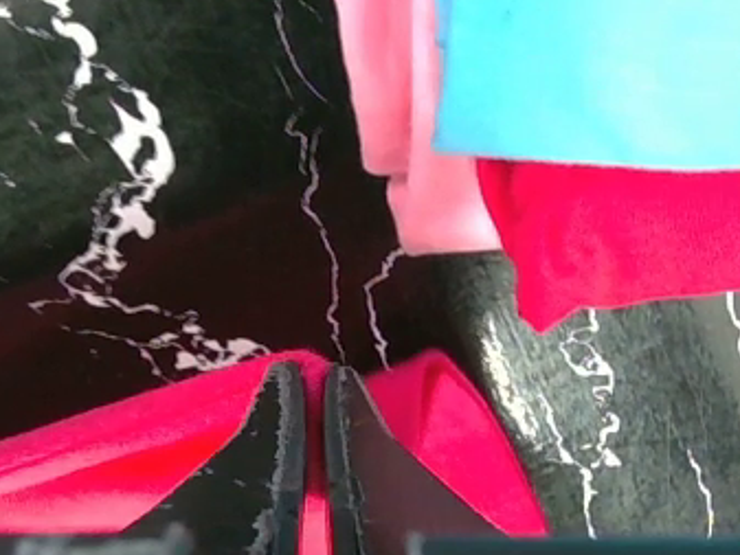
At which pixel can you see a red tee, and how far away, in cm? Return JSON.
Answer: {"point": [712, 233], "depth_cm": 17.7}
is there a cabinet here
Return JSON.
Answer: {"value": false}
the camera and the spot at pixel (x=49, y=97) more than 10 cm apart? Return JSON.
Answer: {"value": true}
